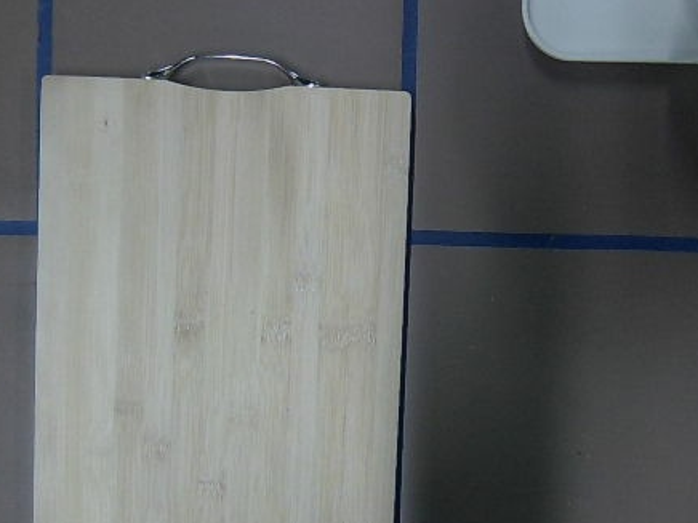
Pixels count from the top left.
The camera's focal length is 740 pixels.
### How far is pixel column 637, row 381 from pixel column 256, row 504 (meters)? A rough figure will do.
Just about 0.27 m.

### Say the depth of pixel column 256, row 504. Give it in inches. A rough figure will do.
20 in from the camera.

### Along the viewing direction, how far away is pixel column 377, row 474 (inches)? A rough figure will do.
Somewhere near 20 in.

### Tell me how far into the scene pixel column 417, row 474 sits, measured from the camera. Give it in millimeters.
The depth is 500 mm.

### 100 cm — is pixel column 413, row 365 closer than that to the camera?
yes

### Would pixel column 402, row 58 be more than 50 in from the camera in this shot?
no

